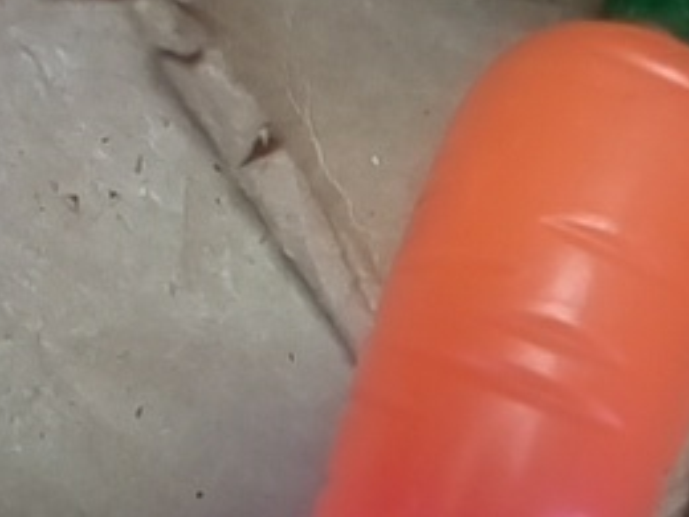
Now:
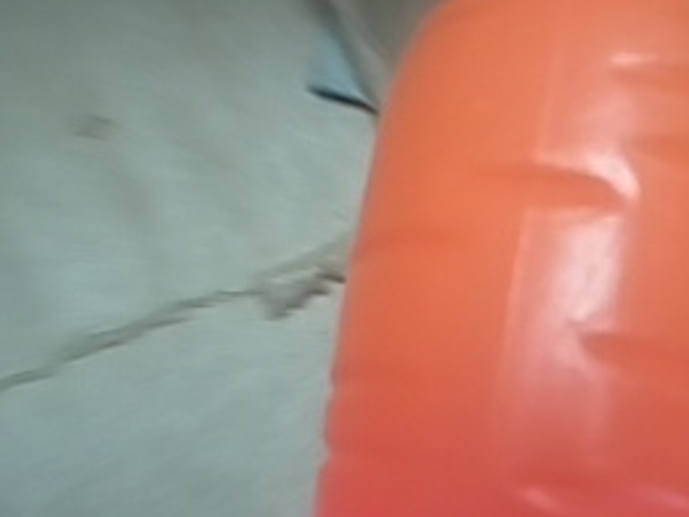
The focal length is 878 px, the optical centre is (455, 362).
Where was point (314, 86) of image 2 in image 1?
out of view
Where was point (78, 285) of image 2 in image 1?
out of view
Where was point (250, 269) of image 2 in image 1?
out of view
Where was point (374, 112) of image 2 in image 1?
out of view
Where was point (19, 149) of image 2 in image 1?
out of view
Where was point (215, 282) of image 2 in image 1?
out of view
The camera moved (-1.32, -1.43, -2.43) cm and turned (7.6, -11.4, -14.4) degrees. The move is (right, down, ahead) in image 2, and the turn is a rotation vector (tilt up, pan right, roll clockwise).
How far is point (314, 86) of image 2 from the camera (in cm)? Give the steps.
Match in image 1: out of view, so can't triangulate
Depth by eye ≈ 11.2 cm
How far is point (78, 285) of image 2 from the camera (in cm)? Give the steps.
Match in image 1: out of view, so can't triangulate
Depth by eye ≈ 10.6 cm
